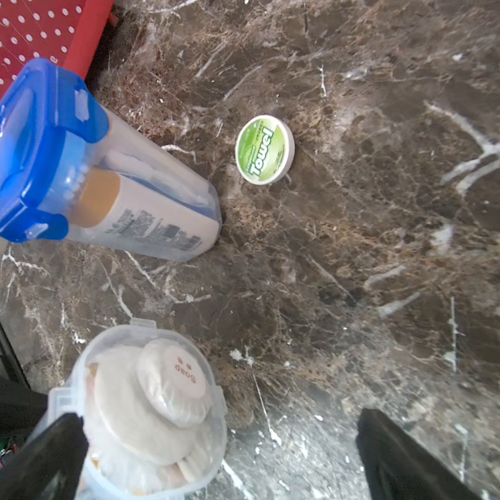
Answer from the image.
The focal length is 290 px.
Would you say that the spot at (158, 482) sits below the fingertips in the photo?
Yes.
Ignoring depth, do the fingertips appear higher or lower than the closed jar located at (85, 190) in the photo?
In the photo, the fingertips appear lower than the closed jar located at (85, 190).
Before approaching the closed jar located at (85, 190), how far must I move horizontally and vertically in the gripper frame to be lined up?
Shift 7.1 cm left and 5.1 cm up.
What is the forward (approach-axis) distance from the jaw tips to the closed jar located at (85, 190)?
About 8.7 cm, forward only.
